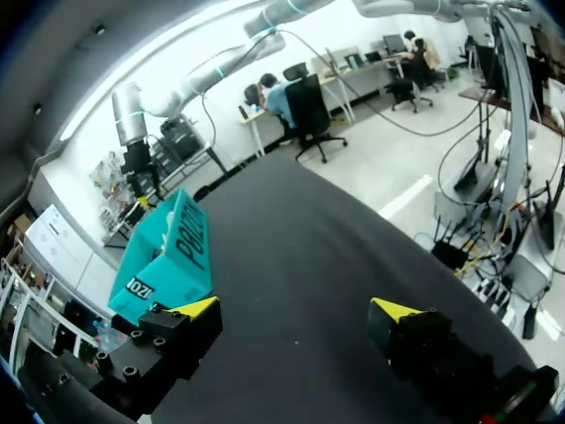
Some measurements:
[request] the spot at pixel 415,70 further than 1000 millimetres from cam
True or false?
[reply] true
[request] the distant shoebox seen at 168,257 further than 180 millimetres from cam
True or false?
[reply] true
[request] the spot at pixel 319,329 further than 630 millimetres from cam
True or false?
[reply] false
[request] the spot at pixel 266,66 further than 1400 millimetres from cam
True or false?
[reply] true
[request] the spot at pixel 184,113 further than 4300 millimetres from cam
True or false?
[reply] false
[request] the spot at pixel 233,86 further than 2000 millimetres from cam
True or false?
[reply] true
